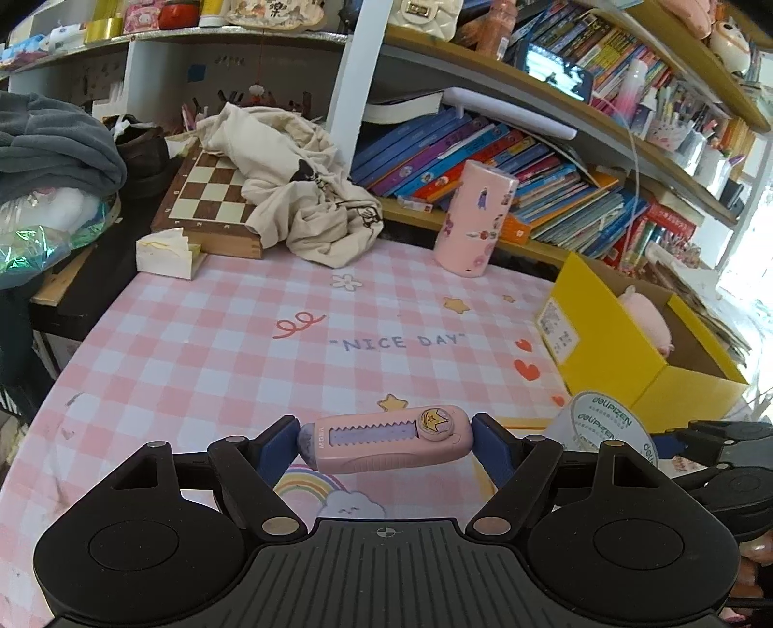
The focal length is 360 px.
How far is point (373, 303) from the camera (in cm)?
41.1
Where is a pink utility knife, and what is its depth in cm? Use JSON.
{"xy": [387, 439], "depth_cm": 13.6}
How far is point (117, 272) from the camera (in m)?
0.315
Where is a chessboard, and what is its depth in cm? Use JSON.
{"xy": [213, 197], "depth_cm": 38.9}
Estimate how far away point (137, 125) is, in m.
0.345
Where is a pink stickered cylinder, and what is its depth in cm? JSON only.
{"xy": [476, 224], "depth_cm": 47.9}
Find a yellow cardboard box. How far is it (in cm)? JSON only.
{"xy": [623, 352], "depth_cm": 30.1}
